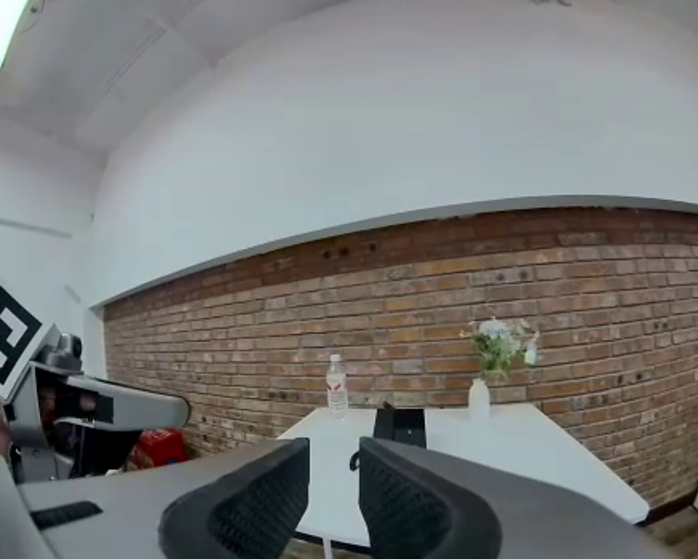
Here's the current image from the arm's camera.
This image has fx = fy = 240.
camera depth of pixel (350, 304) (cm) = 95.1
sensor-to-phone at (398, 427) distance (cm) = 48.6
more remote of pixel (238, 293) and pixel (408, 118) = pixel (238, 293)
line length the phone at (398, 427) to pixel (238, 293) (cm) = 97.2
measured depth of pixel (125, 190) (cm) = 150.3
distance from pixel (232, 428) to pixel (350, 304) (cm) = 90.7
